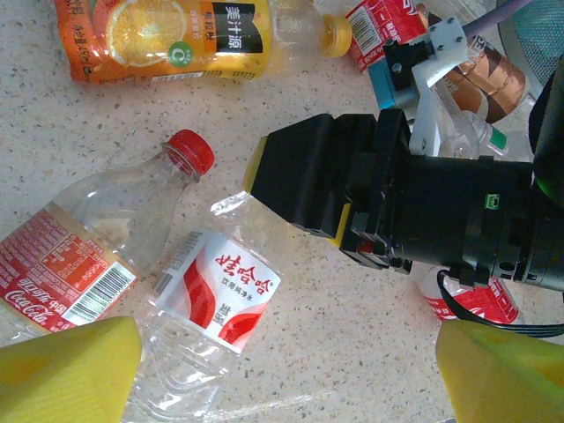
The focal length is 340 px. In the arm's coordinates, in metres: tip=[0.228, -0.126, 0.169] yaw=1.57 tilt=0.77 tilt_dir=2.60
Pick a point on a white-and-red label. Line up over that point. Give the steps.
White-and-red label: at (62, 278)
Where the gripper would land: (204, 304)
Error right in the image ≈ -0.066 m
Error up in the image ≈ 0.014 m
Image right, in the arm's axes = (cos(yaw), sin(yaw)) = (cos(1.57), sin(1.57)) = (0.001, 1.000)
Image up, in the arm's axes = (-sin(yaw), cos(yaw)) = (-1.000, 0.001)
Move = error right × image right + error up × image up = -0.066 × (0.001, 1.000) + 0.014 × (-1.000, 0.001) = (-0.014, -0.066) m
Goal = tip + move = (0.228, -0.126) + (-0.014, -0.066) = (0.214, -0.192) m
Distance to move = √((-0.014)² + (-0.066)²) = 0.067 m
Lined up already (within 0.02 m)? 0.067 ≥ 0.02, so no
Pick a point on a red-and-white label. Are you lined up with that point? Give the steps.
Red-and-white label: at (216, 286)
Where the gripper would land: (204, 304)
Error right in the image ≈ 0.006 m
Error up in the image ≈ 0.009 m
Image right, in the arm's axes = (cos(yaw), sin(yaw)) = (cos(1.57), sin(1.57)) = (0.001, 1.000)
Image up, in the arm's axes = (-sin(yaw), cos(yaw)) = (-1.000, 0.001)
Move = error right × image right + error up × image up = 0.006 × (0.001, 1.000) + 0.009 × (-1.000, 0.001) = (-0.009, 0.006) m
Goal = tip + move = (0.228, -0.126) + (-0.009, 0.006) = (0.219, -0.120) m
Distance to move = √((-0.009)² + 0.006²) = 0.011 m
Lined up (within 0.02 m)? 0.011 < 0.02, so yes
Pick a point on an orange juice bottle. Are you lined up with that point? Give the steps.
Orange juice bottle: at (116, 40)
Where the gripper would land: (204, 304)
Error right in the image ≈ -0.053 m
Error up in the image ≈ 0.142 m
Image right, in the arm's axes = (cos(yaw), sin(yaw)) = (cos(1.57), sin(1.57)) = (0.001, 1.000)
Image up, in the arm's axes = (-sin(yaw), cos(yaw)) = (-1.000, 0.001)
Move = error right × image right + error up × image up = -0.053 × (0.001, 1.000) + 0.142 × (-1.000, 0.001) = (-0.142, -0.053) m
Goal = tip + move = (0.228, -0.126) + (-0.142, -0.053) = (0.086, -0.179) m
Distance to move = √((-0.142)² + (-0.053)²) = 0.152 m
Lined up (within 0.02 m)? 0.152 ≥ 0.02, so no
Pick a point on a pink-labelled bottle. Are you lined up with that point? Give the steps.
Pink-labelled bottle: at (75, 257)
Where the gripper would land: (204, 304)
Error right in the image ≈ -0.062 m
Error up in the image ≈ 0.023 m
Image right, in the arm's axes = (cos(yaw), sin(yaw)) = (cos(1.57), sin(1.57)) = (0.001, 1.000)
Image up, in the arm's axes = (-sin(yaw), cos(yaw)) = (-1.000, 0.001)
Move = error right × image right + error up × image up = -0.062 × (0.001, 1.000) + 0.023 × (-1.000, 0.001) = (-0.023, -0.062) m
Goal = tip + move = (0.228, -0.126) + (-0.023, -0.062) = (0.205, -0.188) m
Distance to move = √((-0.023)² + (-0.062)²) = 0.066 m
Lined up (within 0.02 m)? 0.066 ≥ 0.02, so no
